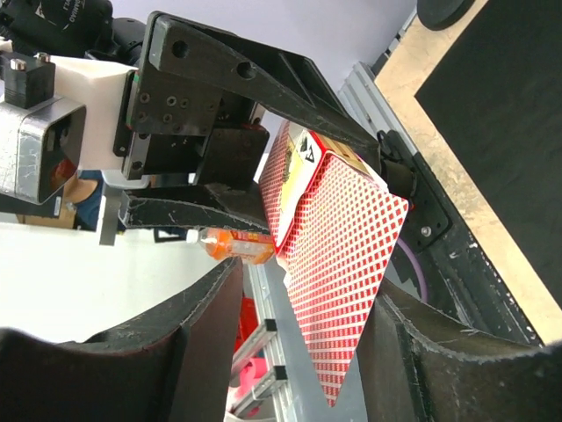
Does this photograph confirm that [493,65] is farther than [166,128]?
Yes

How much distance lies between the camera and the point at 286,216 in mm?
205

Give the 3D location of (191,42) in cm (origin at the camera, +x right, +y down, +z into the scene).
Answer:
(-4.1, -7.8, 17.8)

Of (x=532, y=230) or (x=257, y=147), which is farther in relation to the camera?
(x=532, y=230)

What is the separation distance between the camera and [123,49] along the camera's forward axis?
253mm

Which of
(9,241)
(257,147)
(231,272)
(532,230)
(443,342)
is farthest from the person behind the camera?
(9,241)

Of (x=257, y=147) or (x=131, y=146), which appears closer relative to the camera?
(x=131, y=146)

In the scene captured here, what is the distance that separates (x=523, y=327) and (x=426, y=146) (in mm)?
272

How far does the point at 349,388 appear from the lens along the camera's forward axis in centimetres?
60.9

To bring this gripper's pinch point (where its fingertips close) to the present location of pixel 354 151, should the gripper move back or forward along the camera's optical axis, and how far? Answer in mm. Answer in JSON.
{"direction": "forward", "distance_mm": 56}

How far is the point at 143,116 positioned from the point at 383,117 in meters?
0.514

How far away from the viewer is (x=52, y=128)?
0.166 meters

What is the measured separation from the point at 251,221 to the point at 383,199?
0.400 ft

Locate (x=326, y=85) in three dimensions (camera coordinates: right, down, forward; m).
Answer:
(0.027, -0.074, 0.227)

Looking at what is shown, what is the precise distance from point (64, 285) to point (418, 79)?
2.553 meters

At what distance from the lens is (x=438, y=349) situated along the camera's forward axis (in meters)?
0.060

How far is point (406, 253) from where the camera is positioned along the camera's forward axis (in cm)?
53.8

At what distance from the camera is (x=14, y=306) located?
89.25 inches

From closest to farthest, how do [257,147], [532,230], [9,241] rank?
[257,147] → [532,230] → [9,241]

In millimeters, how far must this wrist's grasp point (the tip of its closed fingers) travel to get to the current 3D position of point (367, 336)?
45

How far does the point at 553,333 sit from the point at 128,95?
16.69 inches

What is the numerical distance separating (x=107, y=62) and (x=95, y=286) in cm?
264.7

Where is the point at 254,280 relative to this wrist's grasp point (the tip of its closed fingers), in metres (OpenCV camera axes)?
(-0.072, 0.153, 0.843)

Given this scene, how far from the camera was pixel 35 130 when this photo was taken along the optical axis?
0.160 m

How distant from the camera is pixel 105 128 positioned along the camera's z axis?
20.8cm

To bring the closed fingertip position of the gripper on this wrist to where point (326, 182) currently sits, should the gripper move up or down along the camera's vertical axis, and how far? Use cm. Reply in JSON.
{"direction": "up", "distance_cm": 4.1}

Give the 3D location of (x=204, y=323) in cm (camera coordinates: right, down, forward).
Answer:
(-1.8, 2.6, 8.9)
